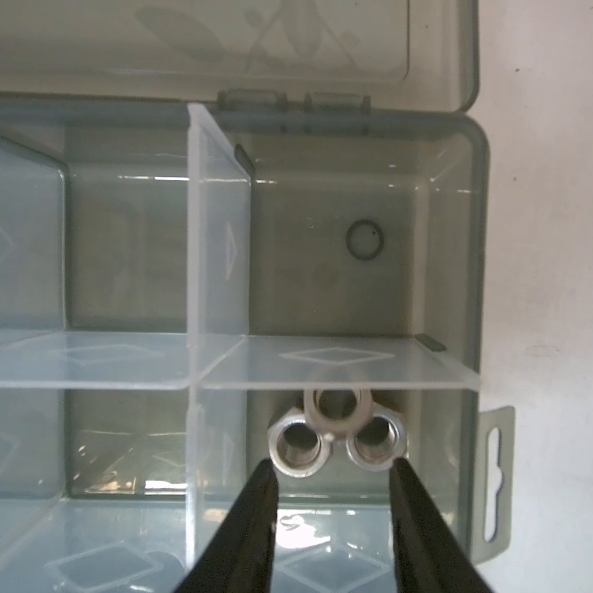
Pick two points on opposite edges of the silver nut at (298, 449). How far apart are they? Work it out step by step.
True size ~ 2.4 cm
Edges: (274, 422), (317, 471)
Apparent size = sqrt((317 - 274)**2 + (471 - 422)**2) = 65 px
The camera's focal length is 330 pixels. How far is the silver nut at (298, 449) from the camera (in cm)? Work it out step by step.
Depth = focal length * true size / apparent size = 330 * 2.4 / 65 = 12.2 cm
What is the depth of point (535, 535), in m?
0.144
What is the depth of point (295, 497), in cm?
13.5
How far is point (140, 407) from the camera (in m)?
0.134
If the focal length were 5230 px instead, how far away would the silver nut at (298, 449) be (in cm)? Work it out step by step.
Depth = focal length * true size / apparent size = 5230 * 2.4 / 65 = 193.1 cm
